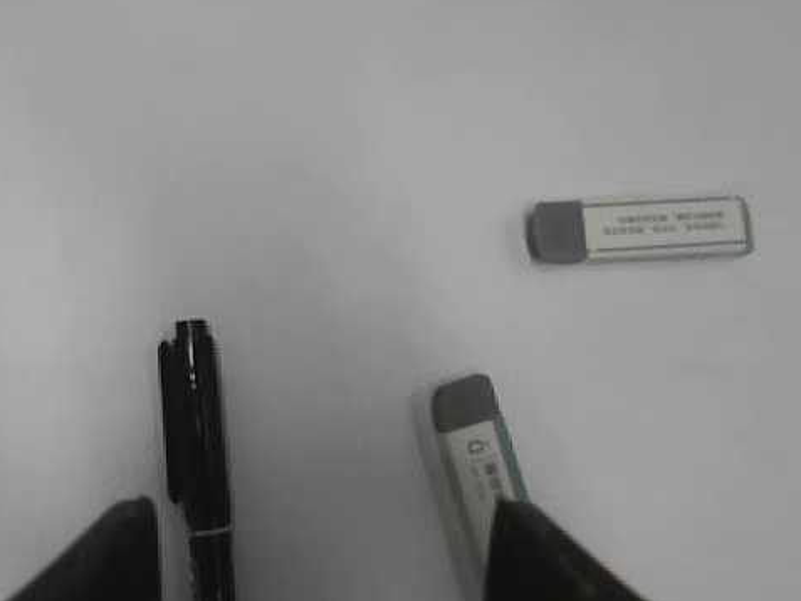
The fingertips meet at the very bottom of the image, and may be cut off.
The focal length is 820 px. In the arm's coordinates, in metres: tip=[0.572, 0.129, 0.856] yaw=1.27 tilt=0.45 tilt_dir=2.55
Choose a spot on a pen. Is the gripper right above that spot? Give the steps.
Pen: at (197, 474)
Spot straight below the gripper: (269, 503)
Offset right in the picture ≈ -0.018 m
Offset up in the picture ≈ 0.008 m
Picture right, in the arm's axes = (cos(yaw), sin(yaw)) = (cos(1.27), sin(1.27)) = (0.296, 0.955)
Picture up, in the arm's axes = (-sin(yaw), cos(yaw)) = (-0.955, 0.296)
Move = offset right · picture right + offset up · picture up = -0.018 · (0.296, 0.955) + 0.008 · (-0.955, 0.296) = (-0.013, -0.015) m
New position = tip + move = (0.572, 0.129) + (-0.013, -0.015) = (0.559, 0.114) m
Length of the move = √((-0.013)² + (-0.015)²) = 0.01985 m
Lined up (within 0.02 m)? 0.01985 < 0.02, so yes
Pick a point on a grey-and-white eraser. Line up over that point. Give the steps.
Grey-and-white eraser: at (645, 227)
Spot straight below the gripper: (269, 503)
Offset right in the picture ≈ 0.094 m
Offset up in the picture ≈ 0.070 m
Picture right, in the arm's axes = (cos(yaw), sin(yaw)) = (cos(1.27), sin(1.27)) = (0.296, 0.955)
Picture up, in the arm's axes = (-sin(yaw), cos(yaw)) = (-0.955, 0.296)
Move = offset right · picture right + offset up · picture up = 0.094 · (0.296, 0.955) + 0.070 · (-0.955, 0.296) = (-0.039, 0.110) m
New position = tip + move = (0.572, 0.129) + (-0.039, 0.110) = (0.533, 0.239) m
Length of the move = √((-0.039)² + 0.110²) = 0.117 m
Lined up before the move (within 0.02 m)? 0.117 ≥ 0.02, so no
